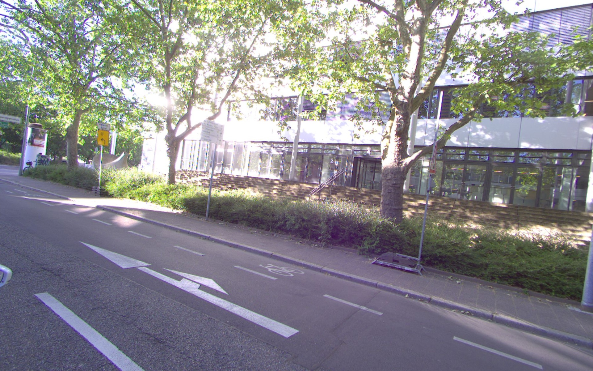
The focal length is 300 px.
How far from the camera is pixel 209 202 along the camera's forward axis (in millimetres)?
11284

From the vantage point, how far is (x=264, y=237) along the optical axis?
9.38 meters

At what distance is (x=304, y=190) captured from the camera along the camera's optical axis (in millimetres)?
18491

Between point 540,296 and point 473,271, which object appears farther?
point 473,271

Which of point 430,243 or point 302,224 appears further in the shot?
point 302,224

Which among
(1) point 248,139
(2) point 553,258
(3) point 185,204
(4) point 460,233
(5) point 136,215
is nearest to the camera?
(2) point 553,258

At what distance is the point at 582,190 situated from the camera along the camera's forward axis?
17.3 metres

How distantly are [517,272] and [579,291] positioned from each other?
102 cm

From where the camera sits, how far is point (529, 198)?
1976cm

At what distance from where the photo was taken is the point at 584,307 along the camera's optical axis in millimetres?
5796

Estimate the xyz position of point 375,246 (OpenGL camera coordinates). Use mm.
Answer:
(2063, -1335, -8075)

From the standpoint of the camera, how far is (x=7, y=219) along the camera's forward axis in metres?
7.45

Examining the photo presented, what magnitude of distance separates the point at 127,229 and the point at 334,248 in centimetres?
579

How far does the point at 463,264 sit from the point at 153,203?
1216 centimetres

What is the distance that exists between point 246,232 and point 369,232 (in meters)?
3.99

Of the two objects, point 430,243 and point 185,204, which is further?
point 185,204

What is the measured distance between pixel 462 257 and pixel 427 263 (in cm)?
80

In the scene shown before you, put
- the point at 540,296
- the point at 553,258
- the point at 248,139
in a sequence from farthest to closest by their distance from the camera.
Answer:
the point at 248,139, the point at 553,258, the point at 540,296

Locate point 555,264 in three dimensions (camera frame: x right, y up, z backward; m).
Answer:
(5.56, -1.46, -6.58)

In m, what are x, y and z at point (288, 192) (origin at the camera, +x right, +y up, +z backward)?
(-0.54, 0.06, -18.30)

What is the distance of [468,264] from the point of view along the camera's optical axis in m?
7.15

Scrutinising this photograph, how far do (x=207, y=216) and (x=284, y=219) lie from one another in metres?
3.27

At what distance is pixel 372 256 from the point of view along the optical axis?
319 inches
